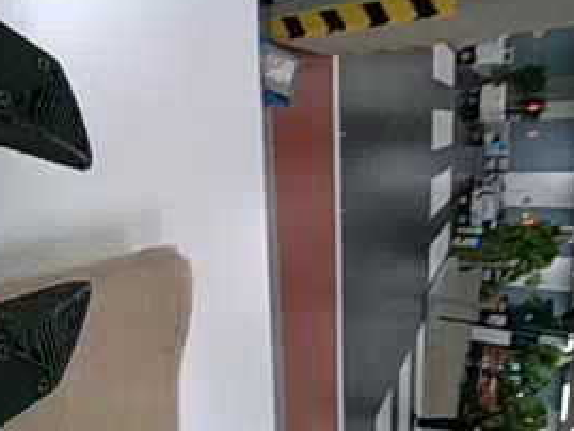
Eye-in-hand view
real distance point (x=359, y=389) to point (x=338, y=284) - 1.1m
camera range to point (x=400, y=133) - 4.7m
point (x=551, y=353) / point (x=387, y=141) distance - 9.5m
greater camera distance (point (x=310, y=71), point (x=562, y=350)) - point (x=562, y=350)
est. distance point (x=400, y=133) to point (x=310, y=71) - 2.2m
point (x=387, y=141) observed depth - 4.3m
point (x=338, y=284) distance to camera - 3.3m
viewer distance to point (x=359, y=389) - 3.9m
